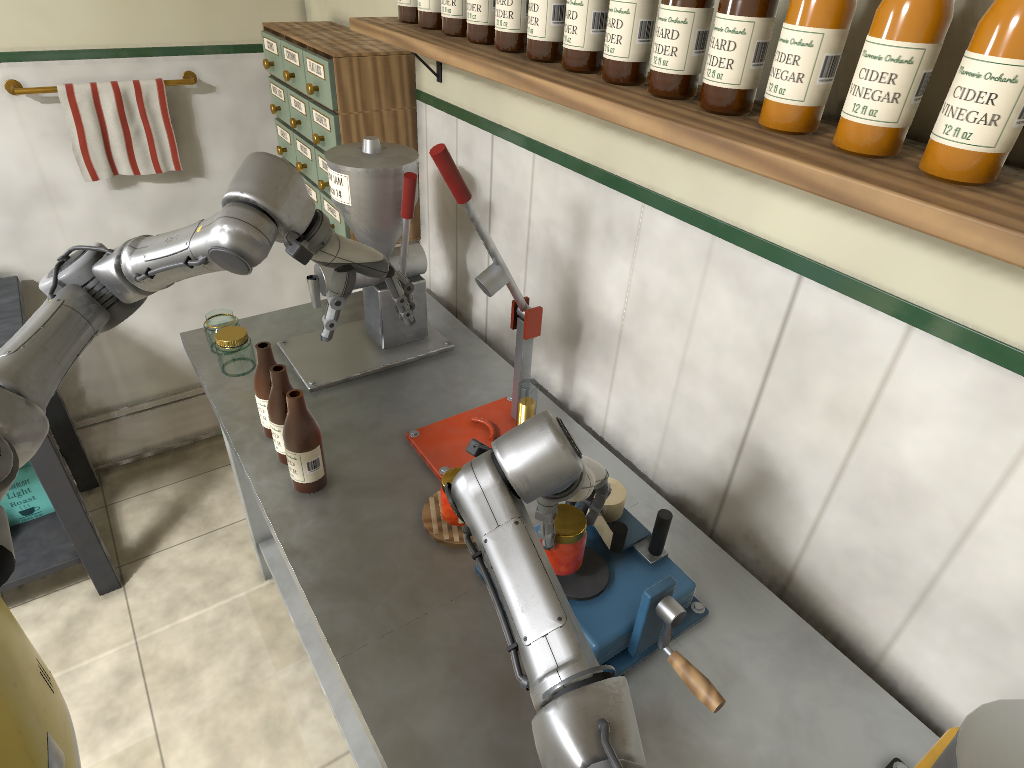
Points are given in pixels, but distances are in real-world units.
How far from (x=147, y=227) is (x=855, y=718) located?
2.249m

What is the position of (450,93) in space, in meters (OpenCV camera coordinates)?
(-0.139, -0.656, 1.436)

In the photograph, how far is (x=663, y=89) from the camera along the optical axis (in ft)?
2.576

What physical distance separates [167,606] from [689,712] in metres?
1.682

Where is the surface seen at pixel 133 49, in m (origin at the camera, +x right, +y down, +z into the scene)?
(-1.074, -0.949, 1.803)

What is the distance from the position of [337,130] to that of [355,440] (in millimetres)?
773

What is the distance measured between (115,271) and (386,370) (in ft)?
2.195

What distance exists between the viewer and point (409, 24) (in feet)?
4.116

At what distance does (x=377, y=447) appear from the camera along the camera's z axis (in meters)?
1.236

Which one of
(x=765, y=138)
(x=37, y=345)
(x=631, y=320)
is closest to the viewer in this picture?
(x=765, y=138)

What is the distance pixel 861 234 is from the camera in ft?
2.504

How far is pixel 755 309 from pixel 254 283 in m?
1.957

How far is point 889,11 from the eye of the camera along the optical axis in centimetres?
55.7

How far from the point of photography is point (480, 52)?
40.04 inches

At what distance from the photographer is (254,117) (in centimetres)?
207.1

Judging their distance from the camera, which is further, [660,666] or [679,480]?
[679,480]

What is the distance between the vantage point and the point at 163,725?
163.6 cm

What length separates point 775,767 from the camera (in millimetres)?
792

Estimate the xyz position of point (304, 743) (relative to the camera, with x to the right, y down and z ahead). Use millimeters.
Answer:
(-528, 915, 1619)

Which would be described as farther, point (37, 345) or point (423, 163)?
point (423, 163)

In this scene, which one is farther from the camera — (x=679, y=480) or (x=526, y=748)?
(x=679, y=480)

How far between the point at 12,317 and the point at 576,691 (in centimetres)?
188.1

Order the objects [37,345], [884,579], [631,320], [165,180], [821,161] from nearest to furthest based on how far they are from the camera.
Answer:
1. [821,161]
2. [37,345]
3. [884,579]
4. [631,320]
5. [165,180]
